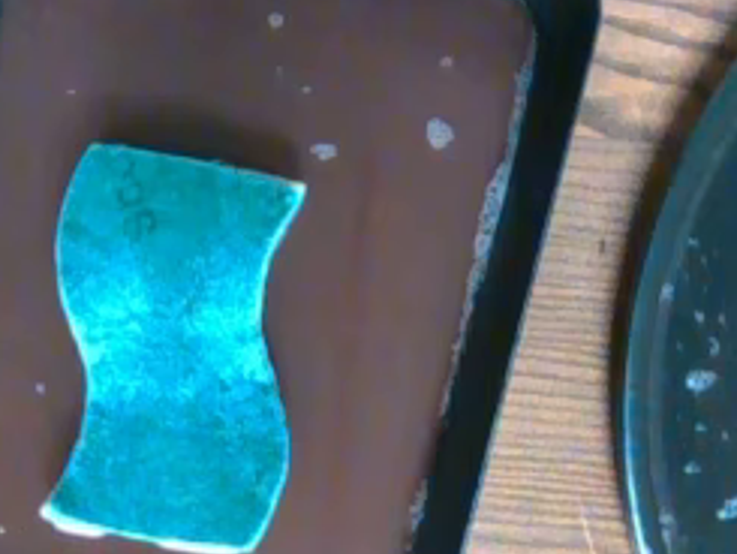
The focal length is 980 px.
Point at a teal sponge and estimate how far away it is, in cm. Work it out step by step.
Position in the image: (169, 344)
Endpoints: (162, 546), (181, 158)
Span in the image = sqrt((181 - 162)^2 + (546 - 158)^2) = 388 px
Actual span ≈ 11.6 cm
Distance from the camera = focal length * actual span / span in the image = 980 * 11.6 / 388 = 29.3 cm
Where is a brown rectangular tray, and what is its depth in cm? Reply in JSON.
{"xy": [485, 13], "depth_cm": 31.9}
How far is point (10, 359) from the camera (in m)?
0.32
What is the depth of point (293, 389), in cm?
32.1
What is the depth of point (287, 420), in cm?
32.1
